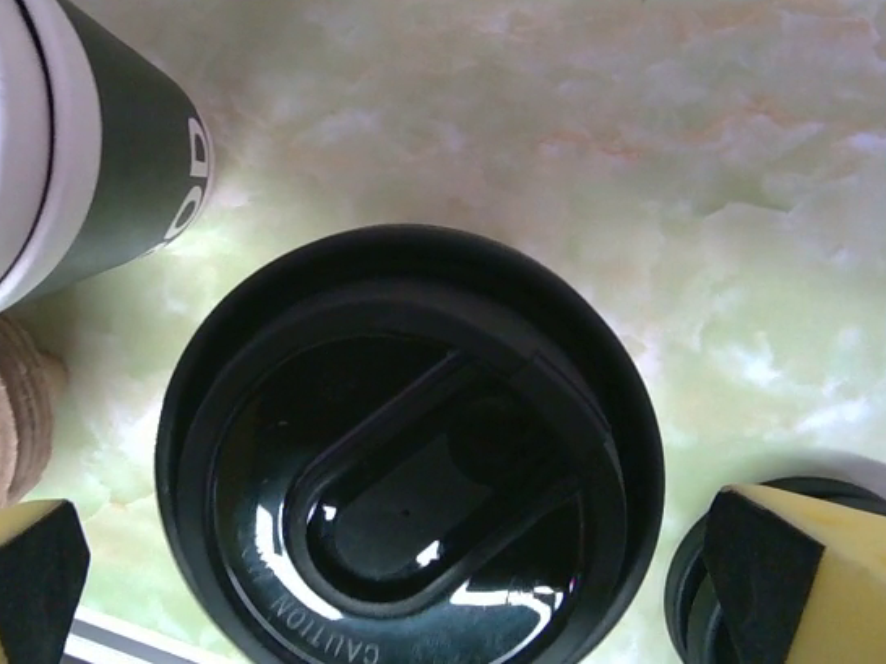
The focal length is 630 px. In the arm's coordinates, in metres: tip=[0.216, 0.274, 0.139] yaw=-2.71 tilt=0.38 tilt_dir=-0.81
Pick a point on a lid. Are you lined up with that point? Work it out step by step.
Lid: pixel (398, 476)
Spot straight below the gripper: (397, 511)
Gap right in the picture ≈ 0.000 m
Gap up in the picture ≈ 0.005 m
Picture right, in the arm's axes = (cos(yaw), sin(yaw)) = (cos(-2.71), sin(-2.71)) = (-0.908, -0.418)
Picture up, in the arm's axes = (-sin(yaw), cos(yaw)) = (0.418, -0.908)
Move = gap right × picture right + gap up × picture up = 0.000 × (-0.908, -0.418) + 0.005 × (0.418, -0.908) = (0.002, -0.005) m
New position = tip + move = (0.216, 0.274) + (0.002, -0.005) = (0.218, 0.269) m
Distance to move = √(0.002² + (-0.005)²) = 0.005 m
Lined up (within 0.02 m)? 0.005 < 0.02, so yes
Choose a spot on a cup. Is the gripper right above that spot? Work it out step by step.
Cup: pixel (33, 156)
Spot straight below the gripper: (397, 511)
Gap right in the picture ≈ -0.060 m
Gap up in the picture ≈ 0.057 m
Picture right, in the arm's axes = (cos(yaw), sin(yaw)) = (cos(-2.71), sin(-2.71)) = (-0.908, -0.418)
Picture up, in the arm's axes = (-sin(yaw), cos(yaw)) = (0.418, -0.908)
Move = gap right × picture right + gap up × picture up = -0.060 × (-0.908, -0.418) + 0.057 × (0.418, -0.908) = (0.078, -0.027) m
New position = tip + move = (0.216, 0.274) + (0.078, -0.027) = (0.294, 0.247) m
Distance to move = √(0.078² + (-0.027)²) = 0.083 m
Lined up (within 0.02 m)? 0.083 ≥ 0.02, so no
